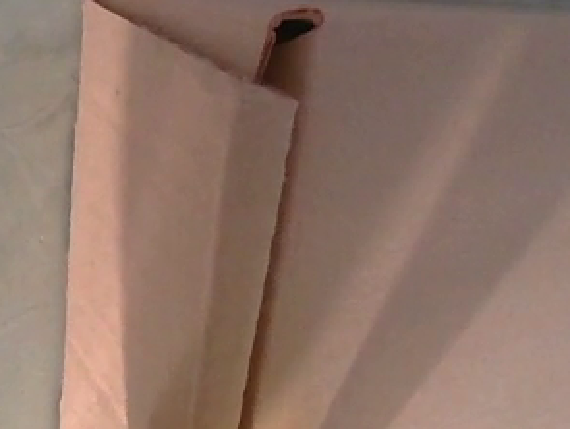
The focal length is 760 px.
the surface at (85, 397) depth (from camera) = 11 centimeters
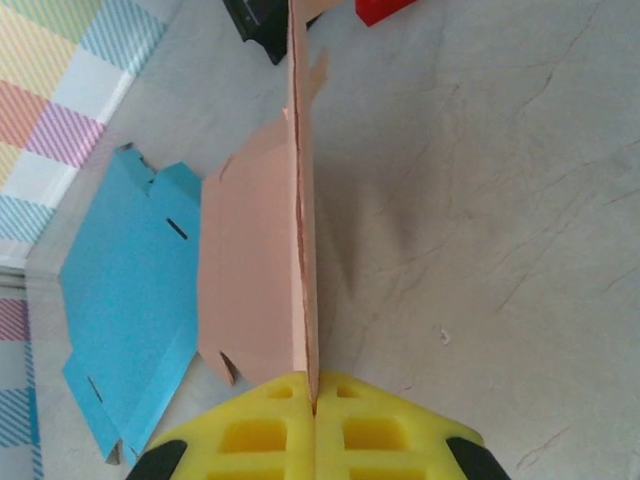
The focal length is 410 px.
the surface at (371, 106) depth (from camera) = 31 centimeters
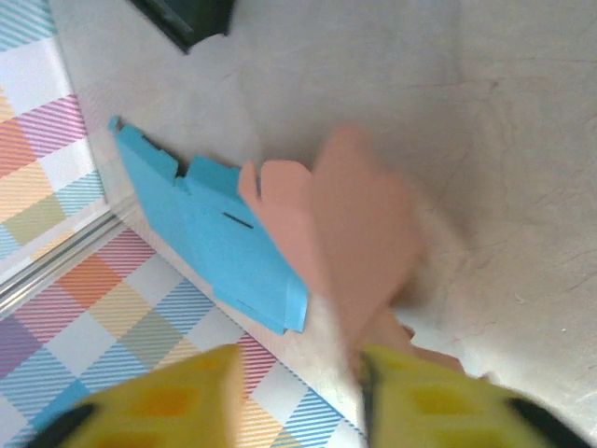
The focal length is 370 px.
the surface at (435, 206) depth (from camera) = 26 centimeters
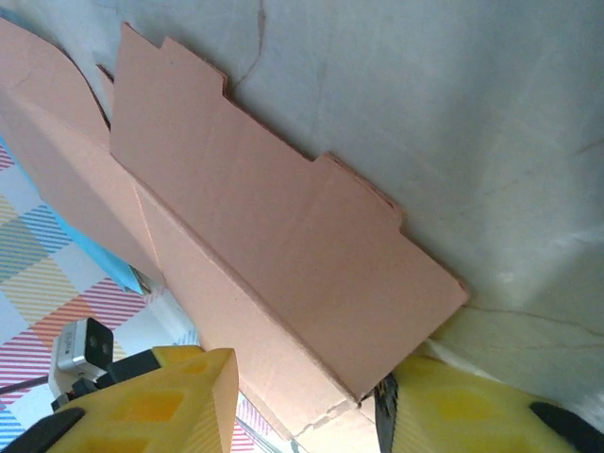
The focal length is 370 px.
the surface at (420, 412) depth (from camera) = 6 centimeters
